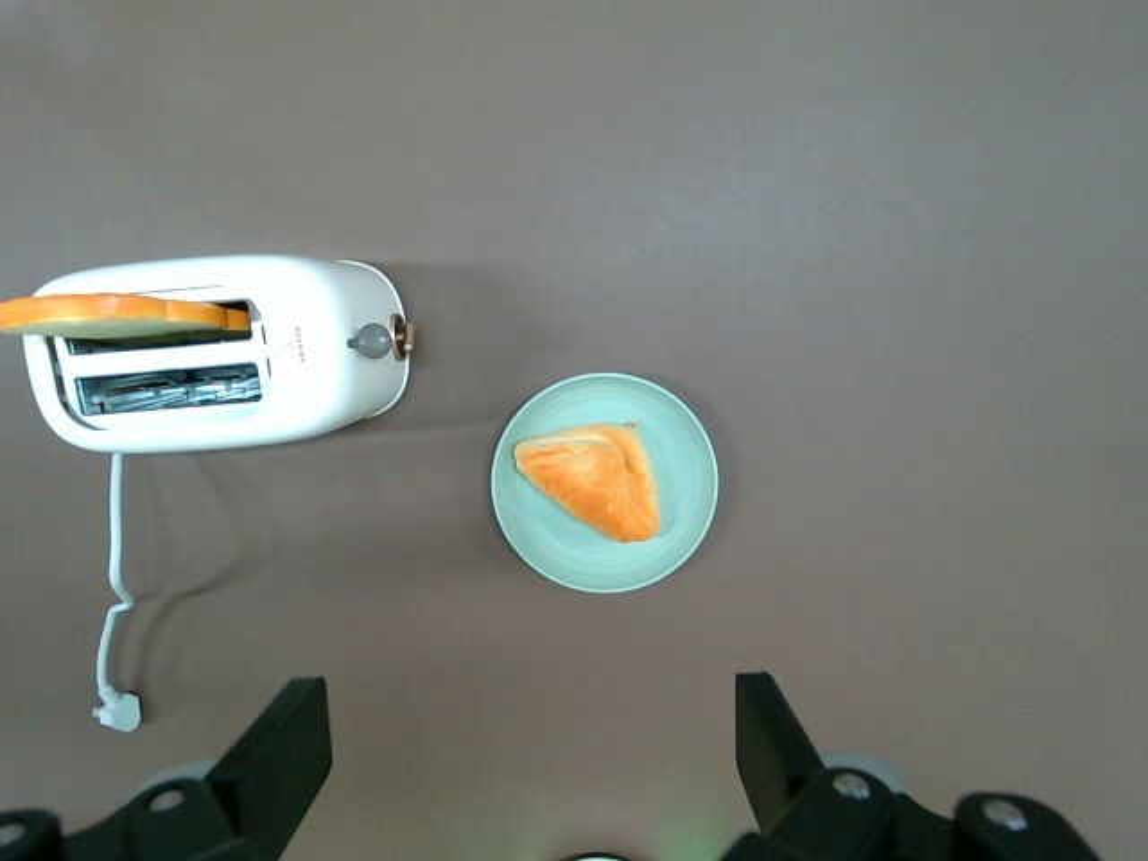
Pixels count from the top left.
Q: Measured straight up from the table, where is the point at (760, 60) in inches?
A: 0.0 inches
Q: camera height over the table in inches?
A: 24.2 inches
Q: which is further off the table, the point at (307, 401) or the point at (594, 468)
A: the point at (307, 401)
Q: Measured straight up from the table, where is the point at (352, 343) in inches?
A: 5.8 inches
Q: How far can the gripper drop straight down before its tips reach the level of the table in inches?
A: 18.5 inches
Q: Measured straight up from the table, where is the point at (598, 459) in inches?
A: 1.7 inches
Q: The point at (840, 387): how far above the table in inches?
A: 0.0 inches
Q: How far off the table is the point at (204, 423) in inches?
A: 6.2 inches
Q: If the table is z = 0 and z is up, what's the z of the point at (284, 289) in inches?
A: 6.4 inches
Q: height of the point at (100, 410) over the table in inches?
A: 5.7 inches
